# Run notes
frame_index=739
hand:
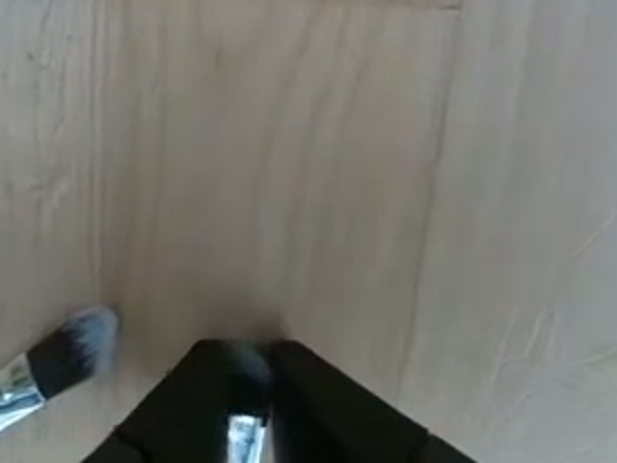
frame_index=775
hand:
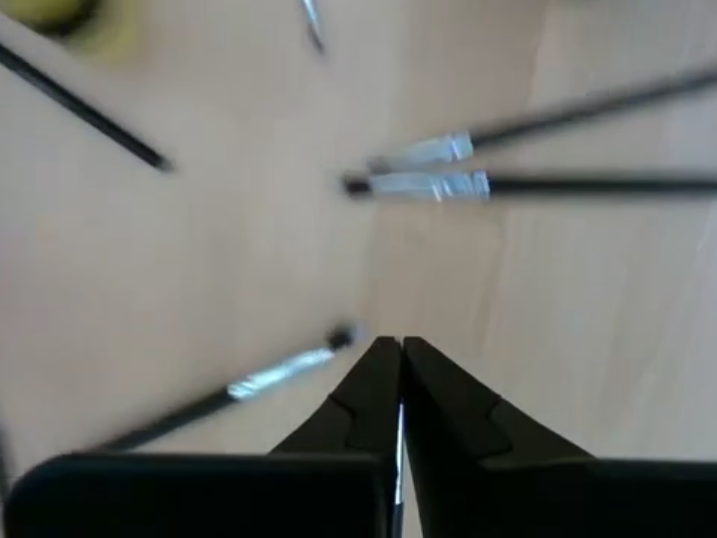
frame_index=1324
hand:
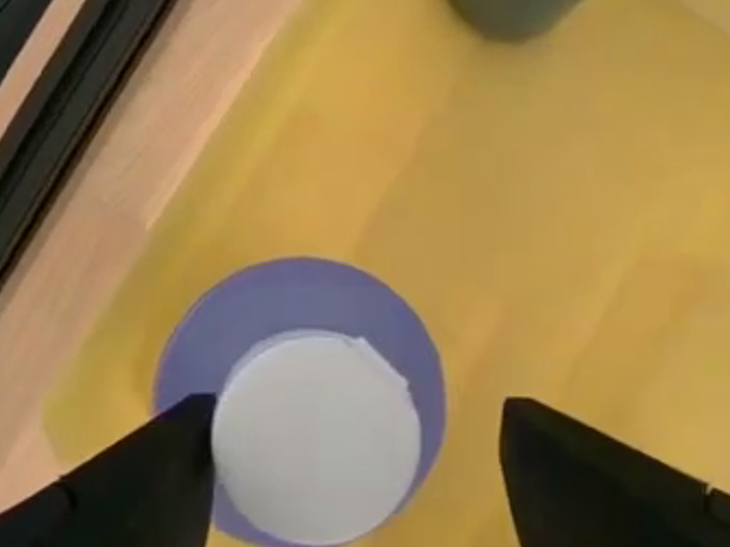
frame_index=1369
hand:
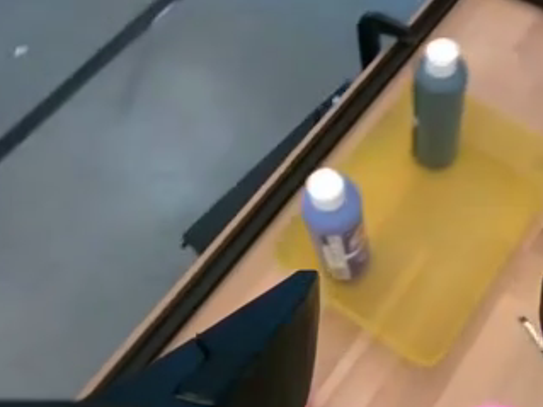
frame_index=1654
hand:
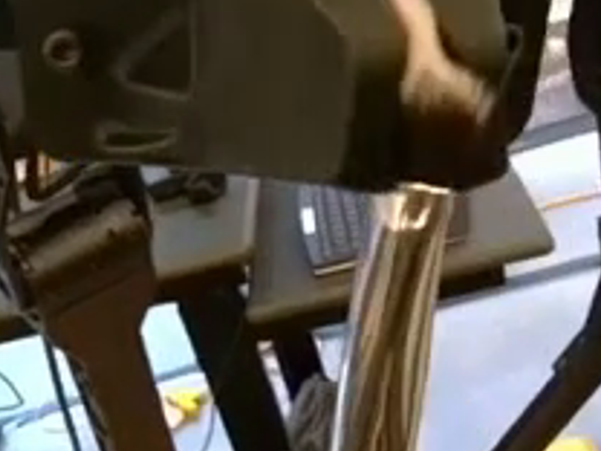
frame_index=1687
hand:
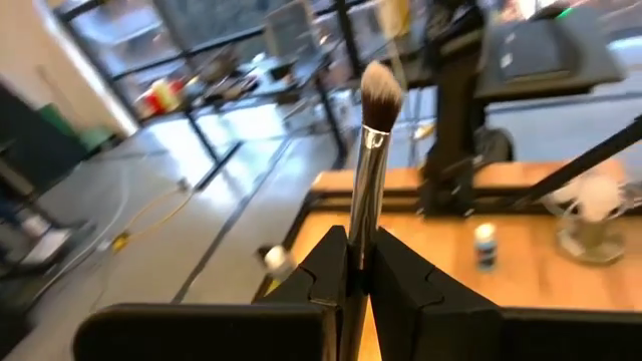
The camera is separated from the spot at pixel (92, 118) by 4583 millimeters.
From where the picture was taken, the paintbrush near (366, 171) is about 78 millimeters away.
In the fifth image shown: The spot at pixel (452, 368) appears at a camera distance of 2523 millimeters.
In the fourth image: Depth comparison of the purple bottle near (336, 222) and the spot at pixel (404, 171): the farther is the spot at pixel (404, 171).
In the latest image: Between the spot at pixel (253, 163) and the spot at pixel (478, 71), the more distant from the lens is the spot at pixel (253, 163).
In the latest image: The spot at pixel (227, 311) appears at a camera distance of 35 millimeters.
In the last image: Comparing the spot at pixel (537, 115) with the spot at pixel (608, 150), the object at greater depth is the spot at pixel (537, 115).
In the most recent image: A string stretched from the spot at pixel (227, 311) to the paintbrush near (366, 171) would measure 50 millimeters.
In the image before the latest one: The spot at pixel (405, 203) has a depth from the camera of 78 millimeters.
